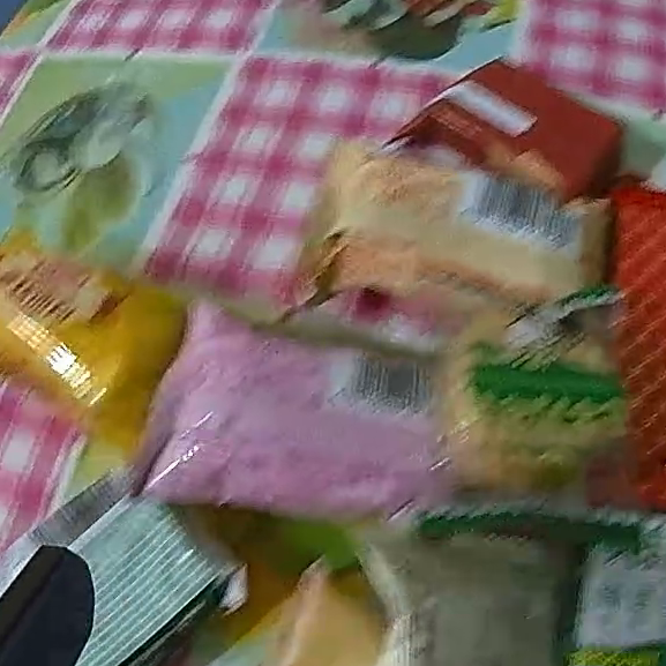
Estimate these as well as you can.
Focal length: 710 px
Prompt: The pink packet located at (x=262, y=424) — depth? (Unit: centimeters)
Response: 18.5

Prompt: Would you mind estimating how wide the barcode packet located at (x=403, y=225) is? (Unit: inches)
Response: 1.8

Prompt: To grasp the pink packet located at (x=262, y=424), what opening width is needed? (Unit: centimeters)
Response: 4.8

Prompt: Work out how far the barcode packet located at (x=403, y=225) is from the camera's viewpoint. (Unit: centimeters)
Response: 21.4

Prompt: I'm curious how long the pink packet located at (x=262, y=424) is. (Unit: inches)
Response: 3.3

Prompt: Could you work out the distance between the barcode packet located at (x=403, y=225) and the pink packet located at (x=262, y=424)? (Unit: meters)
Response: 0.075

